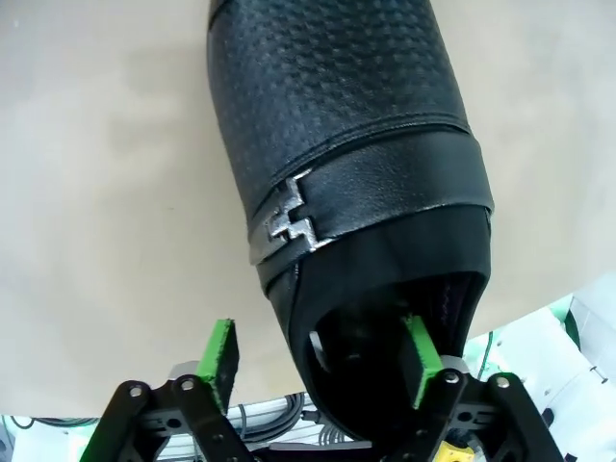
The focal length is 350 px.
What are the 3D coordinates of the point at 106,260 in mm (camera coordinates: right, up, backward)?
(-110, -15, -169)

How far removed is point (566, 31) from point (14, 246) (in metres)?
0.37

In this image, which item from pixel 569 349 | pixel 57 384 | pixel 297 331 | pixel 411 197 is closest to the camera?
pixel 411 197

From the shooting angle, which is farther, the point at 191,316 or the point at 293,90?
the point at 191,316

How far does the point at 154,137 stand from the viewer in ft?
0.49

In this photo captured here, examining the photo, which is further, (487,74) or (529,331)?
(529,331)

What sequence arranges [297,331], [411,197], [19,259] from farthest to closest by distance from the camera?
[19,259]
[297,331]
[411,197]

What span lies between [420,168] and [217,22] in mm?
98

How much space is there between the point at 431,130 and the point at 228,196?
0.11m

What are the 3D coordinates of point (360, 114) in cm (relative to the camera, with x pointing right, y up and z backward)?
(1.5, 3.4, -9.4)

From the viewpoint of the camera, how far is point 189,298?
0.19m

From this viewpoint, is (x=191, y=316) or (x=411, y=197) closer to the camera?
(x=411, y=197)

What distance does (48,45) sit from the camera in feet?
0.38

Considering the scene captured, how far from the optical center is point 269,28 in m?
0.10

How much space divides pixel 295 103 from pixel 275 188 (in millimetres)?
27

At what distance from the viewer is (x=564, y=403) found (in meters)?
0.33

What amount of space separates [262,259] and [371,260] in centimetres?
3.8

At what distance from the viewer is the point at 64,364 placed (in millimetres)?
192

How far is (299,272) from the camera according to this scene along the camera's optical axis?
10.2cm

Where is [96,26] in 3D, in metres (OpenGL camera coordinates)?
(-0.098, 0.096, -0.119)

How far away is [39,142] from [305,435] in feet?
1.76

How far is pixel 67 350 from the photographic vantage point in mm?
188

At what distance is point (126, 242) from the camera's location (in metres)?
0.17
